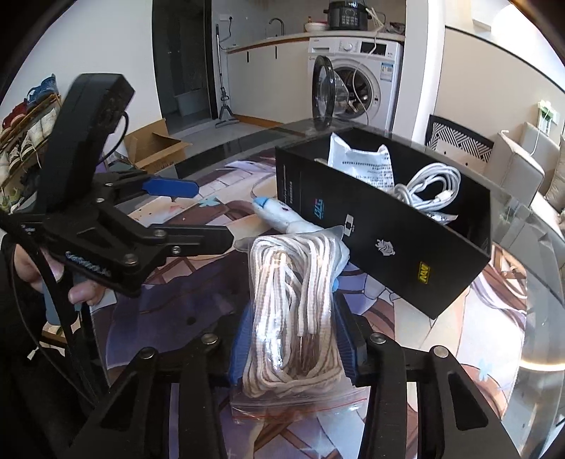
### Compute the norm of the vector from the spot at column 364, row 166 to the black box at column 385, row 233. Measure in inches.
Around 3.1 in.

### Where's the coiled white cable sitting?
The coiled white cable is in the open black box.

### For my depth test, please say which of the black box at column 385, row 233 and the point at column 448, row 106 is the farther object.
The point at column 448, row 106.

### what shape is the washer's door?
The washer's door is round.

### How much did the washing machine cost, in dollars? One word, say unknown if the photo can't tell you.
Unknown

